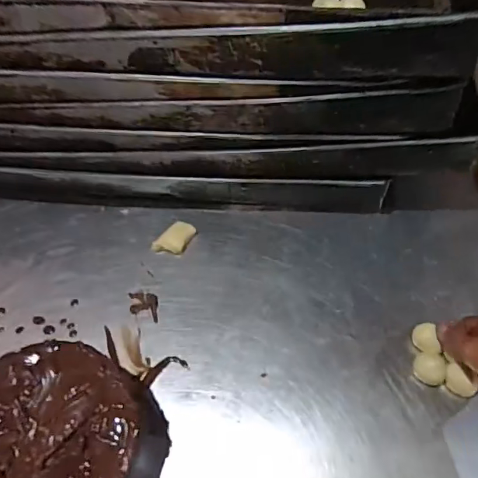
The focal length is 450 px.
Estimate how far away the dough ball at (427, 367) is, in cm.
50.6
